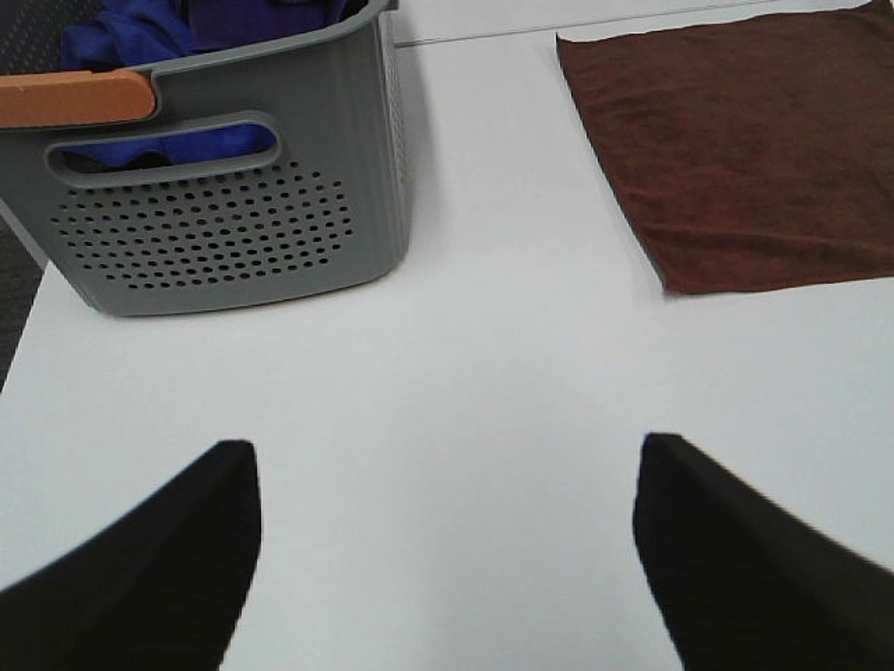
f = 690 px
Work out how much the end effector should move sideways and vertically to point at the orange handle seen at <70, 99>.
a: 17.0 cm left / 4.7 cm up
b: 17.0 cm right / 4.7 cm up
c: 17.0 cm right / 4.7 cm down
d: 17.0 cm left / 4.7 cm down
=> a: 17.0 cm left / 4.7 cm up
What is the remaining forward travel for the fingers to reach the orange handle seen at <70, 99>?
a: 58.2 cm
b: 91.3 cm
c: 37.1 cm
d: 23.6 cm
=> d: 23.6 cm
